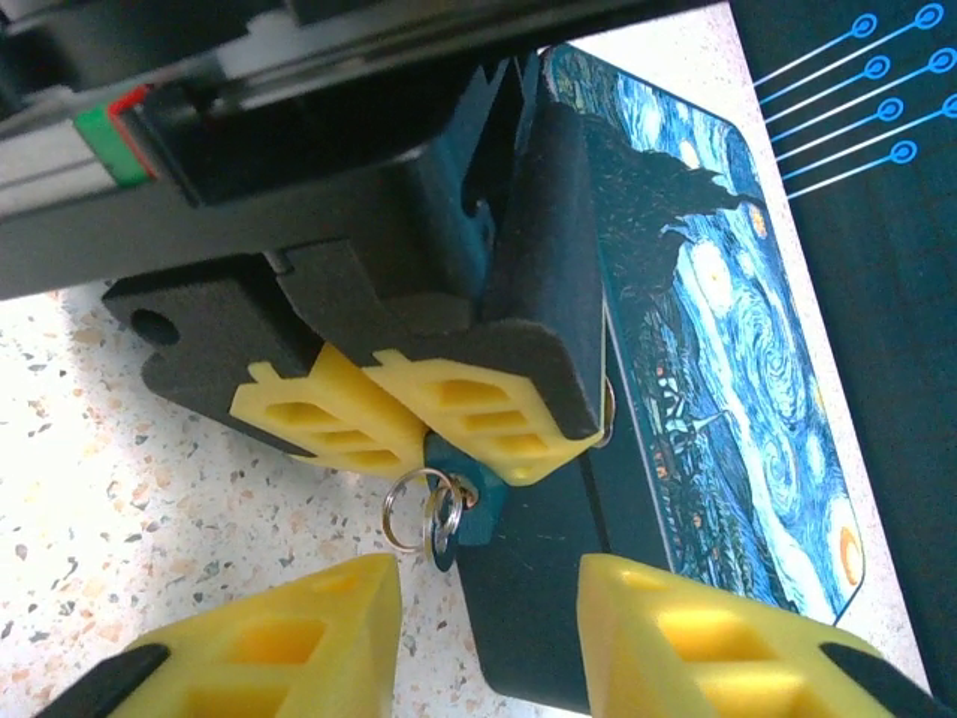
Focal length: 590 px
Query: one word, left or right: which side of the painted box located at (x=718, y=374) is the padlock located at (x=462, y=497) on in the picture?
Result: Left
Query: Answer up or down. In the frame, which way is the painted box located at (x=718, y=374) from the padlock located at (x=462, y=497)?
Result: Up
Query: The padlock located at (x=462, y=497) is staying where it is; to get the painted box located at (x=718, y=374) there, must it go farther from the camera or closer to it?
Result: Closer
